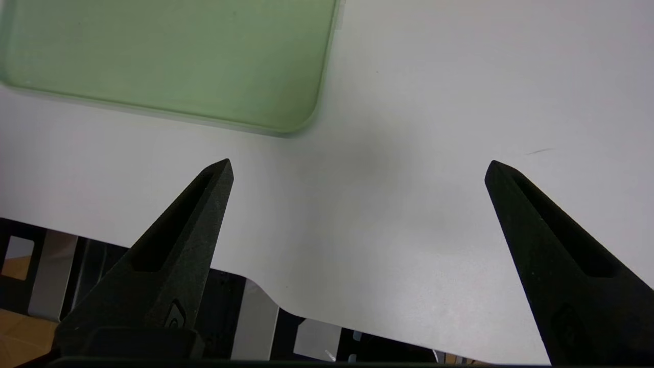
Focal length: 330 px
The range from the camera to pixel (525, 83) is 29 cm.
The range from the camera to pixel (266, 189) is 32 cm.
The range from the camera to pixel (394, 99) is 31 cm.
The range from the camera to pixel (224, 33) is 34 cm.
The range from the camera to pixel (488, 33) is 30 cm.
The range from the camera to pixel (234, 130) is 33 cm.
